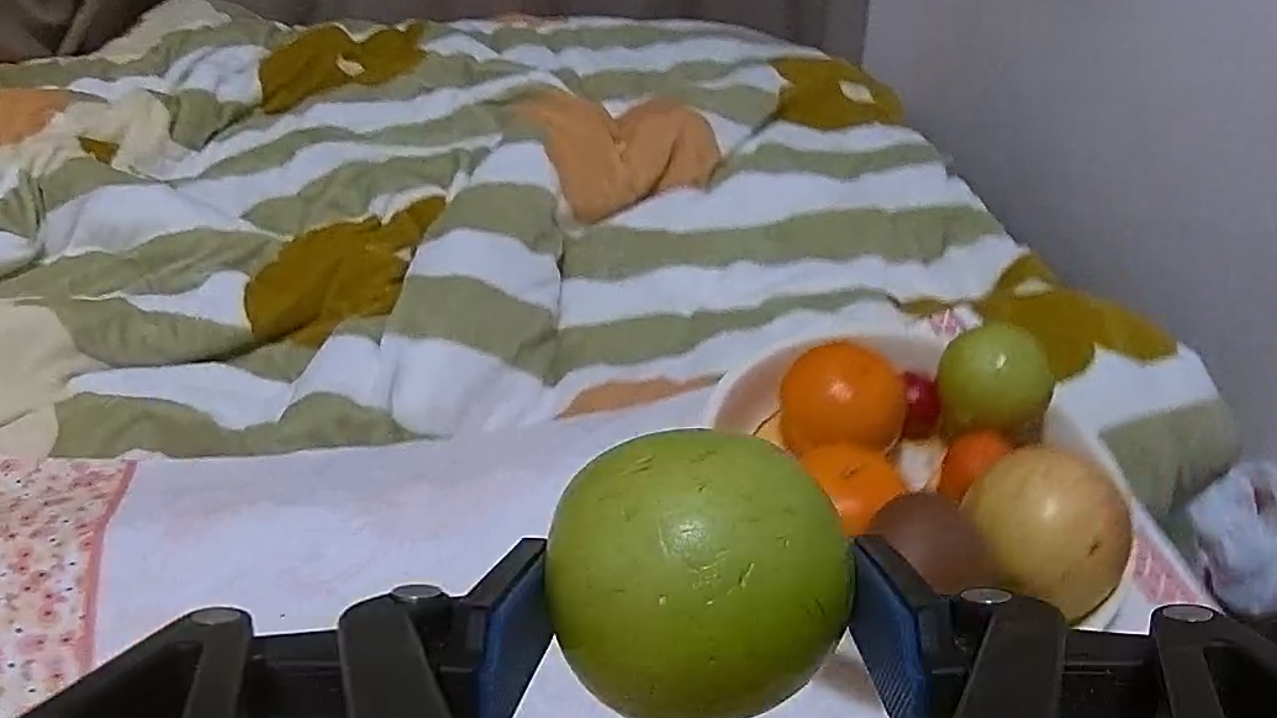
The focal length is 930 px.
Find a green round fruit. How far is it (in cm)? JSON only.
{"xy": [701, 571], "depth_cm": 12.8}
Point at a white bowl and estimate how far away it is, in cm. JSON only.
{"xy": [742, 405], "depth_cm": 42.0}
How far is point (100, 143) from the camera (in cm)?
86.1
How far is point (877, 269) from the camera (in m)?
0.891
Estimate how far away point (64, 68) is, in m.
0.976
